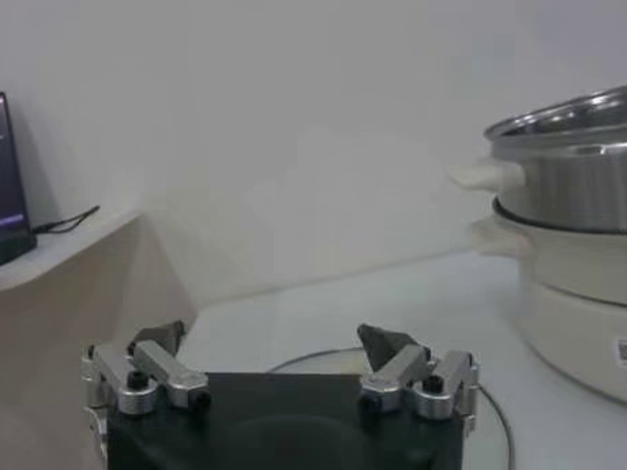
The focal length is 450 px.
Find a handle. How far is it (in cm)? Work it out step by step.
Pixel: (496, 176)
Edges: (452, 171), (525, 178)
Size in pixels = √((525 − 452)² + (178 − 171)²) = 73 px
True size ≈ 6.3 cm
Distance from the camera = focal length × true size ÷ size in pixels = 450 × 6.3 ÷ 73 = 38.8 cm
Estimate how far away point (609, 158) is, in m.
0.304
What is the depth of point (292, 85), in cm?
73.3
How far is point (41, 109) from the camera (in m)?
0.802
